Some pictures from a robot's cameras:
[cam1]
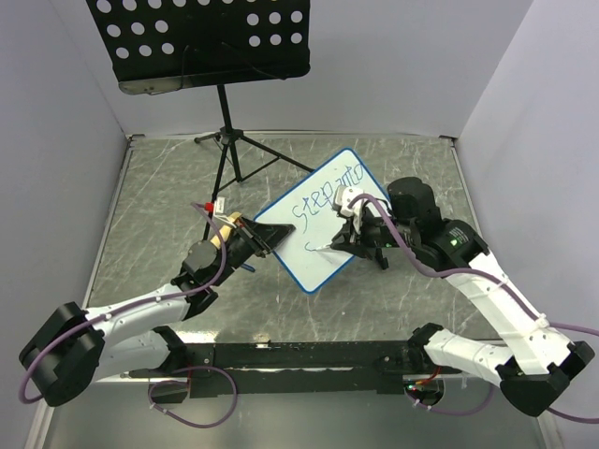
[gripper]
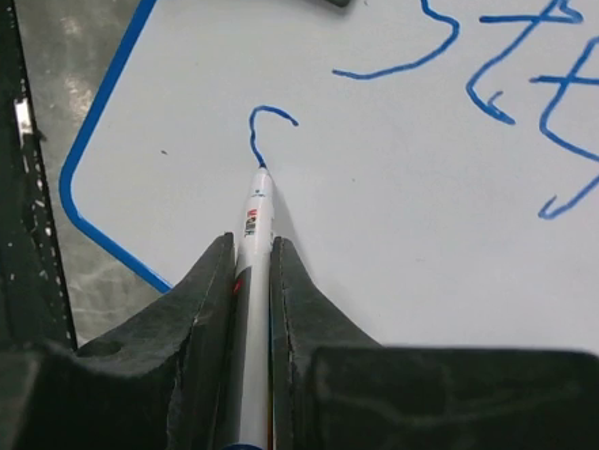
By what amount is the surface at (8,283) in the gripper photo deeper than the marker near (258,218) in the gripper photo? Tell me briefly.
23.6cm.

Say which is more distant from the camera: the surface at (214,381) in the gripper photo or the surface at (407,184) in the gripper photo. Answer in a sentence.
The surface at (407,184) in the gripper photo is farther.

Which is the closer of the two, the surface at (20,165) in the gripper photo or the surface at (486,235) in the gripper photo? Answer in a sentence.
The surface at (486,235) in the gripper photo is closer.

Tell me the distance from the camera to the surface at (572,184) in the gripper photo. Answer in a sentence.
Its depth is about 17.6cm.

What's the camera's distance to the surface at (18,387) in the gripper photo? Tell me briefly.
Roughly 3.2cm.

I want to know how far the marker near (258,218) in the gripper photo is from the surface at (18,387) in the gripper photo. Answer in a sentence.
It comes to 12.8cm.

